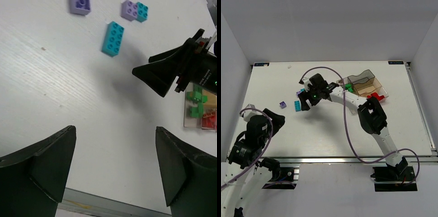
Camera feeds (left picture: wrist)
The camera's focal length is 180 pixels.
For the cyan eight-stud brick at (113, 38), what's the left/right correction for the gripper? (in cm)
left: 1.3
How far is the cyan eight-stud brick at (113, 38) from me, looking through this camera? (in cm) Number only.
36.7
